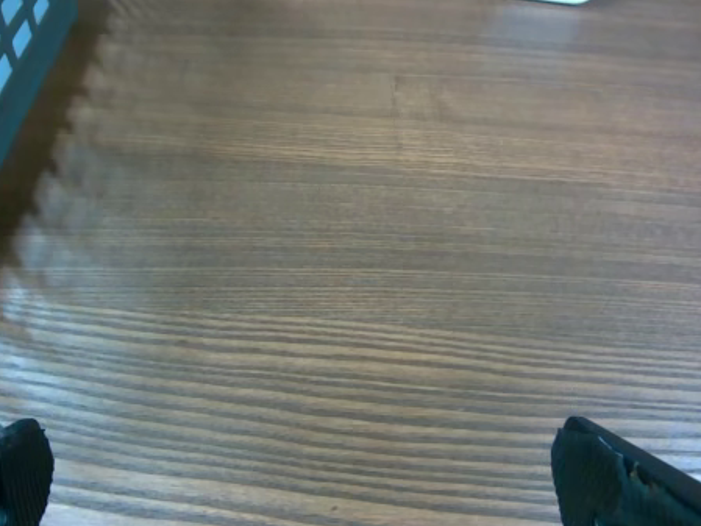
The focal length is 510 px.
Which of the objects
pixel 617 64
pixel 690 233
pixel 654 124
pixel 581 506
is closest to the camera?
pixel 581 506

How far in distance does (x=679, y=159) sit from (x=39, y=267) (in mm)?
448

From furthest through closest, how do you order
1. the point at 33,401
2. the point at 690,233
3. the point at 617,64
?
the point at 617,64
the point at 690,233
the point at 33,401

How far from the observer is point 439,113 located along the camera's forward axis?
0.392 metres

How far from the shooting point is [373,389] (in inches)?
10.49

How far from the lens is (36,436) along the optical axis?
8.6cm

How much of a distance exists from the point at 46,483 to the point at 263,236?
8.91 inches

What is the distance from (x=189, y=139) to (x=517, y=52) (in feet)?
0.955

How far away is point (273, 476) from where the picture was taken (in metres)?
0.236

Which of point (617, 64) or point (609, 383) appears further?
point (617, 64)

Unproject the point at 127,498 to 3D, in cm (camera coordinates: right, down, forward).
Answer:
(-10.2, 10.8, 22.0)

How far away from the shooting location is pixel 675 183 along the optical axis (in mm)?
385

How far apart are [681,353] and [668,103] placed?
0.768 feet

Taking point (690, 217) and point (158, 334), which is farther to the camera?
point (690, 217)

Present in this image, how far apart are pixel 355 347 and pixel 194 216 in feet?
0.421

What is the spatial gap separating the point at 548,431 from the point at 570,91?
287mm

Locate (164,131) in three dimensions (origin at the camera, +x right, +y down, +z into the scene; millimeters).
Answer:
(-130, -92, 343)

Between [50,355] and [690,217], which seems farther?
[690,217]

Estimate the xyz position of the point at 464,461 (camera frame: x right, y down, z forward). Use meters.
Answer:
(0.056, 0.098, 0.254)

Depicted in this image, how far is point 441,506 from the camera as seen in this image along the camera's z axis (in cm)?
24.1

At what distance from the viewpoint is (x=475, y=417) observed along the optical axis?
0.267m

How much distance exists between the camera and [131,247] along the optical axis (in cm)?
29.0

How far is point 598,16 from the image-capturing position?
1.624 feet
